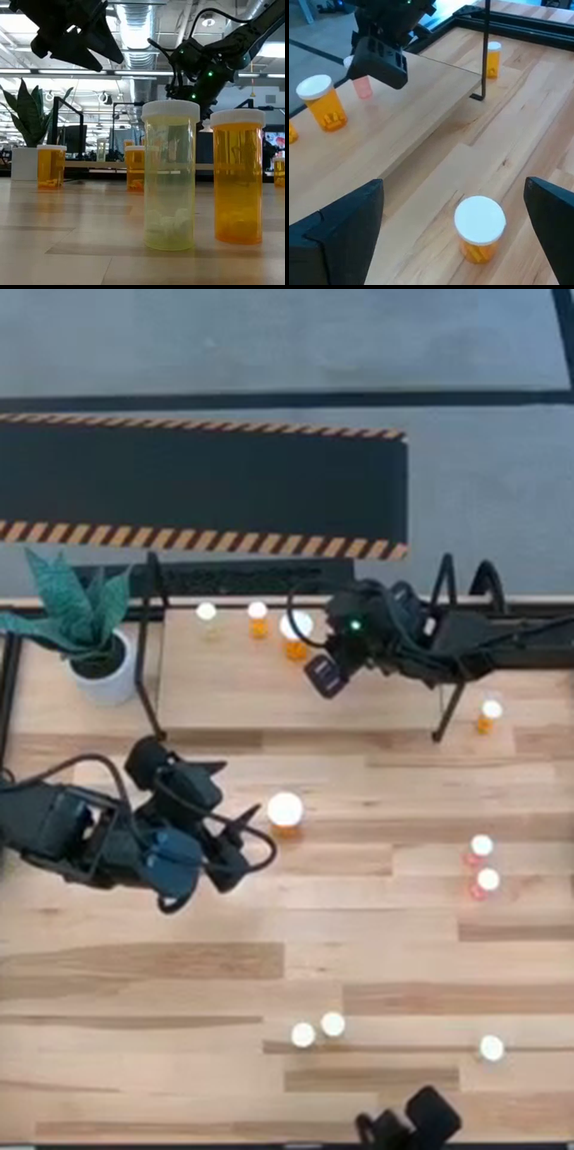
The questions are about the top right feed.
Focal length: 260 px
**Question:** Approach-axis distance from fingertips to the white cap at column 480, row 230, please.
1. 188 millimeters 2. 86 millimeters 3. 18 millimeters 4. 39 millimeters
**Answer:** 2.

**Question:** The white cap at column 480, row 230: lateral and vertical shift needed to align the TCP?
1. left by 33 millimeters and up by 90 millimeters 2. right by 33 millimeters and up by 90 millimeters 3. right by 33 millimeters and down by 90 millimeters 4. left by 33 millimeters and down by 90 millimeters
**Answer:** 3.

